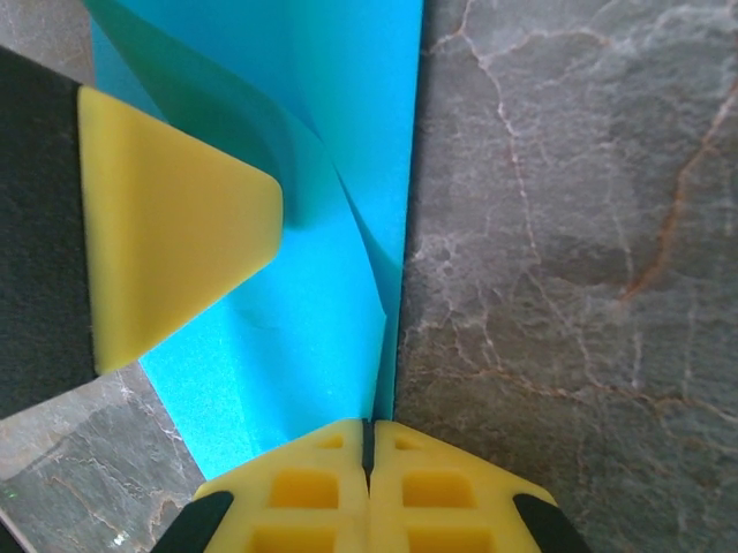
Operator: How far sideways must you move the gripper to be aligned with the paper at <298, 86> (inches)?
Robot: For the paper at <298, 86>: 0.5 in left.
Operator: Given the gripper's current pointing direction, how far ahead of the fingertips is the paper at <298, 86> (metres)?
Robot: 0.016 m more.
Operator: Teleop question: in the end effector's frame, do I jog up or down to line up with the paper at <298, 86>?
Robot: Shift up.
